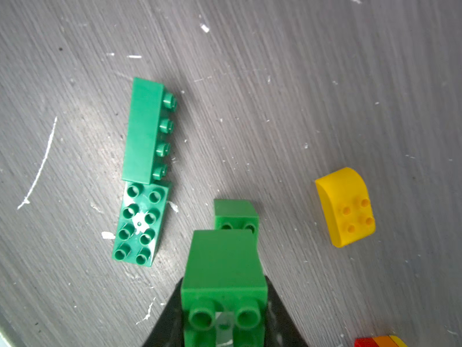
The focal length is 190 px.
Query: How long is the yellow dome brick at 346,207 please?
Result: Around 57 millimetres.
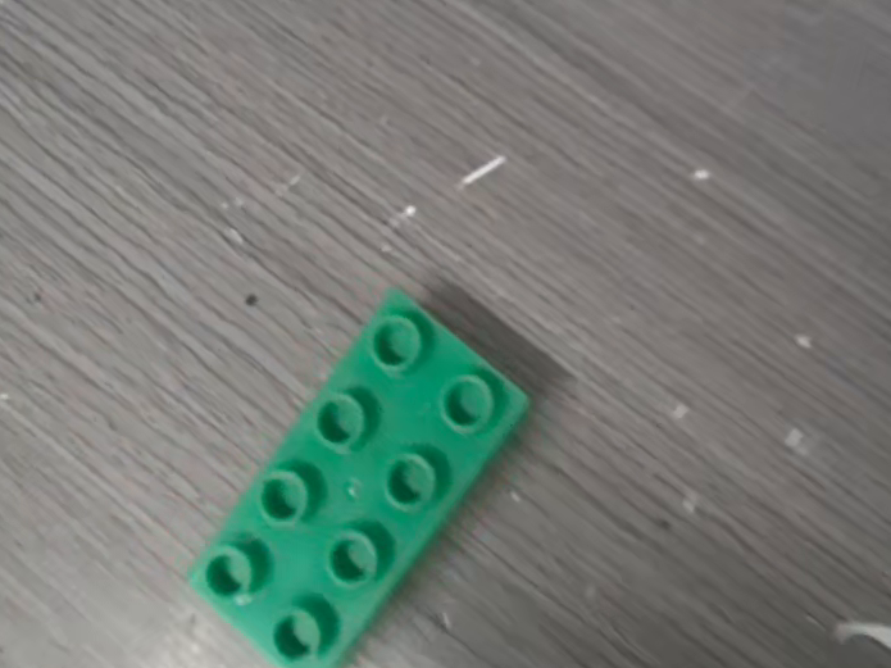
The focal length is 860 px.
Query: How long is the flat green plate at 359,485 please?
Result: Around 61 millimetres.
